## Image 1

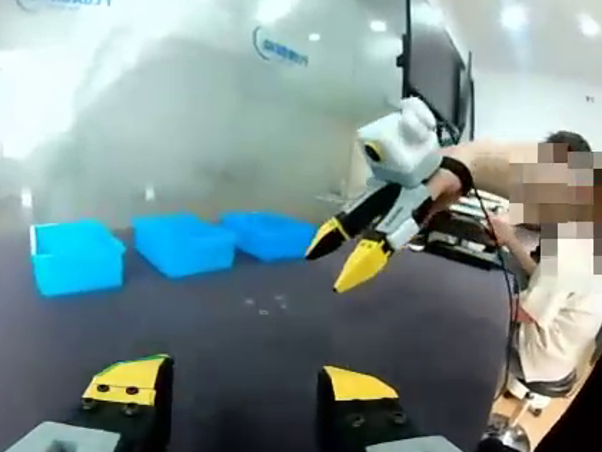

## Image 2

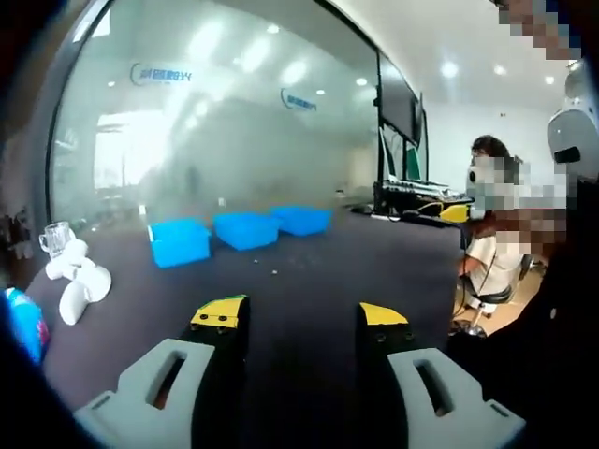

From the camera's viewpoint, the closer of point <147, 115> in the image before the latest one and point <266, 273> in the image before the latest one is point <266, 273> in the image before the latest one.
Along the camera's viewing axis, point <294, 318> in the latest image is 7.9 inches out.
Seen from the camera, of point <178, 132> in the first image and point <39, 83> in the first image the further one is point <178, 132> in the first image.
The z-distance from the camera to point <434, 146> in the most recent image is 117.9 inches.
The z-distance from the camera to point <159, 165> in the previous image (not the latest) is 24.8 inches.
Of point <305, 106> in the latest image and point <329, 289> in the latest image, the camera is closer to point <329, 289> in the latest image.
